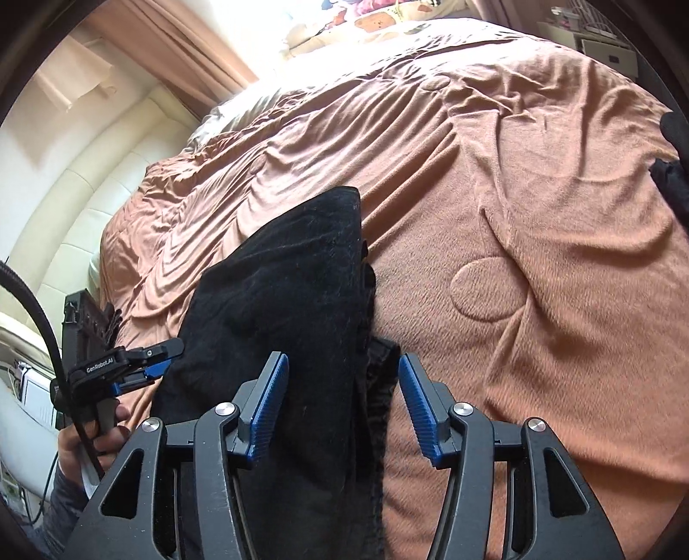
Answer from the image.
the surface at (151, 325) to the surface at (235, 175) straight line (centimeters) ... 41.5
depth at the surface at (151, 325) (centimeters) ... 49.2
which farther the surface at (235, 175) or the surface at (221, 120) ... surface at (221, 120)
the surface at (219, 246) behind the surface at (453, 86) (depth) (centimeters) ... 15.6
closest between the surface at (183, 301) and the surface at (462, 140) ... surface at (462, 140)
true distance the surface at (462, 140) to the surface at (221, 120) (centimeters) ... 133.1
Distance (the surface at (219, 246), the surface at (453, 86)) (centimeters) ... 50.2
